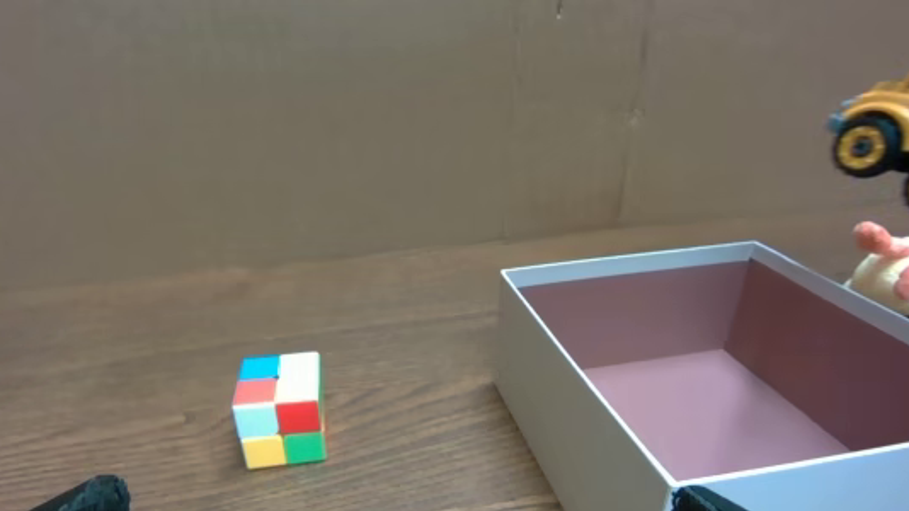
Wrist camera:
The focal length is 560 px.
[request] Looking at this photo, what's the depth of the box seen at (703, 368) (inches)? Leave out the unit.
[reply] 16.2
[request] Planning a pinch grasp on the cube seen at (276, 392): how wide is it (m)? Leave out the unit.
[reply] 0.050
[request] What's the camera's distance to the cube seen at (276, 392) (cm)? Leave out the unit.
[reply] 32.2
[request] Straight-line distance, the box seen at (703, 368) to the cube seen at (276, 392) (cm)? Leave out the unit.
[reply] 31.1
